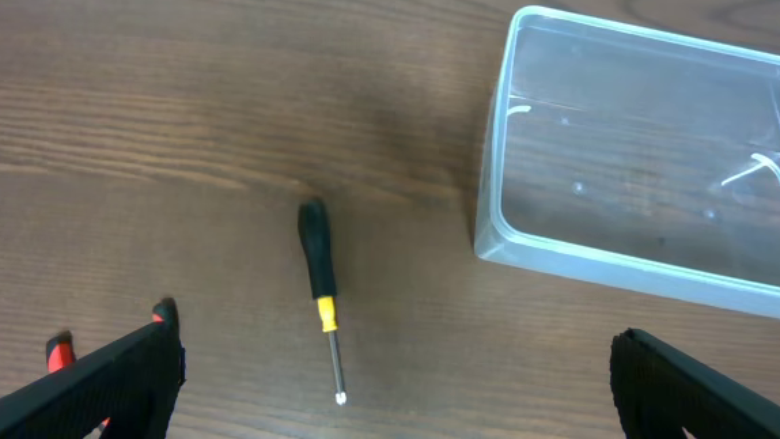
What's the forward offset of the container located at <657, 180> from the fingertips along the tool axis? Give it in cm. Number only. 28.6
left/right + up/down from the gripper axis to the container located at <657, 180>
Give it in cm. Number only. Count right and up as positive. 23.0, -8.8
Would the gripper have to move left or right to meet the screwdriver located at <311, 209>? left
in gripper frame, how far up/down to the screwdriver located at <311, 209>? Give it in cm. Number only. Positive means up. -9.1
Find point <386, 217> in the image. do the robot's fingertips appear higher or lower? lower
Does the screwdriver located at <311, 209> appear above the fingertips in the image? yes
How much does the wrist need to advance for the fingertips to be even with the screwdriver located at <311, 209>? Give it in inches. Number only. 9.3
